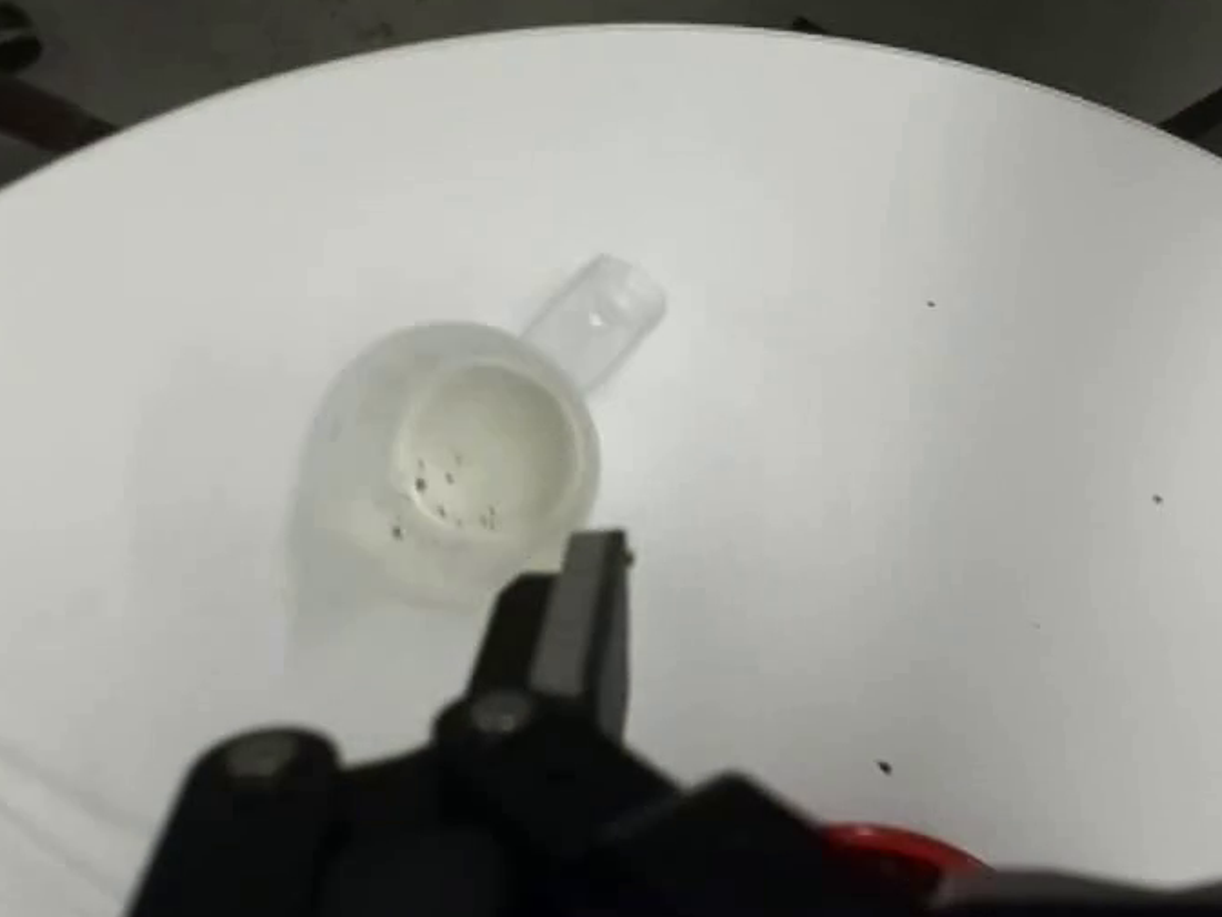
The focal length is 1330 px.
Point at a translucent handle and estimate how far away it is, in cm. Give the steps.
Location: (600, 315)
Edges: (555, 362), (644, 273)
Span in the image = √((644 - 555)² + (362 - 273)²) = 126 px
Actual span ≈ 4.3 cm
Depth = focal length · actual span / span in the image = 1330 · 4.3 / 126 = 45.4 cm
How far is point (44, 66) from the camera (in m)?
1.239
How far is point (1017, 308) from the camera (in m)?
0.468
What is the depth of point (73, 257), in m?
0.453
